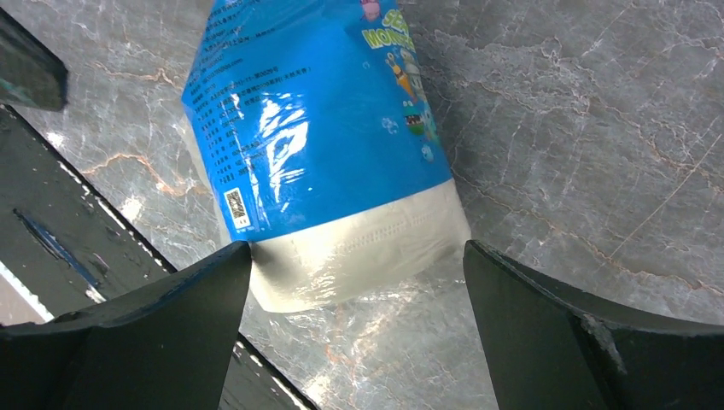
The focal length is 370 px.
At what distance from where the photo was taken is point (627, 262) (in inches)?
8.18

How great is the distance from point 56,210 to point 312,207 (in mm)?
289

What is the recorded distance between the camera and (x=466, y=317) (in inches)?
9.21

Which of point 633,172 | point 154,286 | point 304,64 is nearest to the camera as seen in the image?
point 154,286

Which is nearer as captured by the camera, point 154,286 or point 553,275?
point 154,286

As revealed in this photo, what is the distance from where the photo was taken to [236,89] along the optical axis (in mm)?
134

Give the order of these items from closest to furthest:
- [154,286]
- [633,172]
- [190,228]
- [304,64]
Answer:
[154,286] → [304,64] → [633,172] → [190,228]

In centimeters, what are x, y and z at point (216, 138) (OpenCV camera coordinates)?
(-5.7, -2.7, 14.5)

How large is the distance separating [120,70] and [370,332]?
26.6 centimetres

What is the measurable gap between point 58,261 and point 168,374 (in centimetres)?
30.5

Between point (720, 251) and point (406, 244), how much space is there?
18.5cm

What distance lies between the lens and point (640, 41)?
7.61 inches

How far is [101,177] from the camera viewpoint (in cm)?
29.1

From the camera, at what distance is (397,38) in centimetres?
14.8

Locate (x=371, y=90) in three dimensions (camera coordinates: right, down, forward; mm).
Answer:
(4, -43, 136)

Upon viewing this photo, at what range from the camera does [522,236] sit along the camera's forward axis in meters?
0.220

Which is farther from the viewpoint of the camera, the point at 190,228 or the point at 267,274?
the point at 190,228

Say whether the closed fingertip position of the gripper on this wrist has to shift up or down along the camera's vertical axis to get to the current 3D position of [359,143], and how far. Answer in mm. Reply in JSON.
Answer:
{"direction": "up", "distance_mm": 40}

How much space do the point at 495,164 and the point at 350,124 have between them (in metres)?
0.119

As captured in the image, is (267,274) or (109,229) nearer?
(267,274)

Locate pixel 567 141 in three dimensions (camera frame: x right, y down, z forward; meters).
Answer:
(0.117, -0.037, 0.207)

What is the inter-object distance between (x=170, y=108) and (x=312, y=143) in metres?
0.188

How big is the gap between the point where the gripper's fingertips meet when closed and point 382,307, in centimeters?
11.0

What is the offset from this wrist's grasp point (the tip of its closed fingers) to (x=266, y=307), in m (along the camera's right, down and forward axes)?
(-0.038, 0.025, 0.006)

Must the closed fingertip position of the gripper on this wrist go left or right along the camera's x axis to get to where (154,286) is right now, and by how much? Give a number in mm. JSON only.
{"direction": "left", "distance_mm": 53}

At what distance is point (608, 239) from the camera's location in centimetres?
20.9

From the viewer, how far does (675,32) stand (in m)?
0.189
